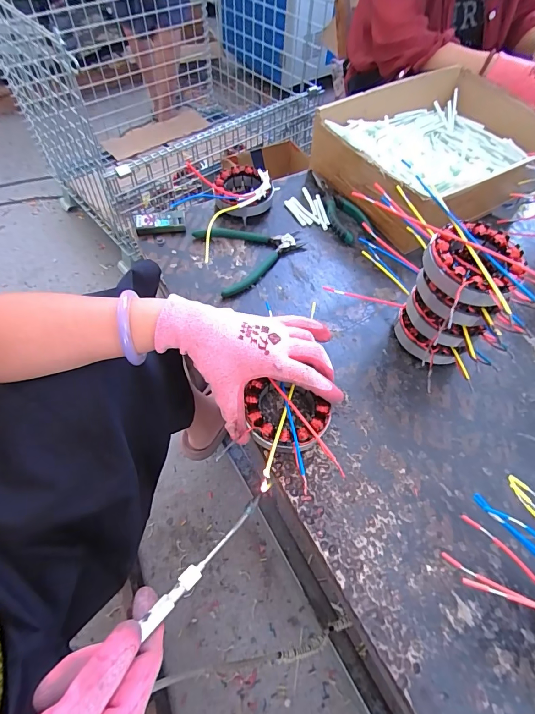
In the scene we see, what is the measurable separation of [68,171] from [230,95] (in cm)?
78.7

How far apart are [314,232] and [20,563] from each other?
1.696ft

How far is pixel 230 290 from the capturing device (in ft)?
1.509

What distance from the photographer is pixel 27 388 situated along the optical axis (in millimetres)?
348

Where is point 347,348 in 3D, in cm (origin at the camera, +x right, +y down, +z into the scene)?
(9.4, -1.0, 42.8)

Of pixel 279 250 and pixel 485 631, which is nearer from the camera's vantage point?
pixel 485 631

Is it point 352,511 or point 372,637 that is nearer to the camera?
point 372,637

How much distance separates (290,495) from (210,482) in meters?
0.586

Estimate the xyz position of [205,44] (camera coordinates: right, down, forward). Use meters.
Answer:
(-0.252, -1.277, 1.492)

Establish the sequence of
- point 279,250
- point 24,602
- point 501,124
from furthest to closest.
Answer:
point 501,124 → point 279,250 → point 24,602

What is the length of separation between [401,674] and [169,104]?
183.1cm

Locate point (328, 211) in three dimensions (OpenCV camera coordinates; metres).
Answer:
(0.091, -0.215, 0.540)

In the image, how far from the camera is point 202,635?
2.354 feet

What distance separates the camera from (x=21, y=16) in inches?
35.11

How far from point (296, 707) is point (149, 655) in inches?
24.50

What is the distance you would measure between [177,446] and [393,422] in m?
0.656

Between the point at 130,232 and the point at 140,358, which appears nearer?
the point at 140,358

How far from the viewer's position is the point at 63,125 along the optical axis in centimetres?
108.2

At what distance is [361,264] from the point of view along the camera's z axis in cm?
50.0

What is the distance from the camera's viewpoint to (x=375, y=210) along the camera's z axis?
51.6cm

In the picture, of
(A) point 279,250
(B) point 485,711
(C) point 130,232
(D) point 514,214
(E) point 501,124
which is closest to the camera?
(B) point 485,711

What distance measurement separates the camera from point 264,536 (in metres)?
0.816

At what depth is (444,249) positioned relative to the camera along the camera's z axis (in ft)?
1.113
